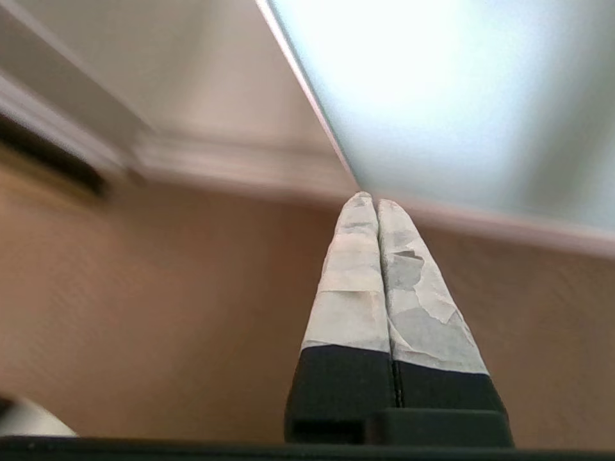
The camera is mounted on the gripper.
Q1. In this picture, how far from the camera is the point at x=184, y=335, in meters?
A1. approx. 0.916 meters

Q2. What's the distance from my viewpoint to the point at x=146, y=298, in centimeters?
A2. approx. 97.5 centimeters

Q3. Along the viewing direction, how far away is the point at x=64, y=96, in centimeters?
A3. approx. 85.8 centimeters

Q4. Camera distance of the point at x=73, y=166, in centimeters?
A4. approx. 106.4 centimeters

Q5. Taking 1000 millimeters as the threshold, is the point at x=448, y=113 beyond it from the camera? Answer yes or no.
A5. no

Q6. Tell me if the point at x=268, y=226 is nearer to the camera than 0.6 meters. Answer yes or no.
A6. no

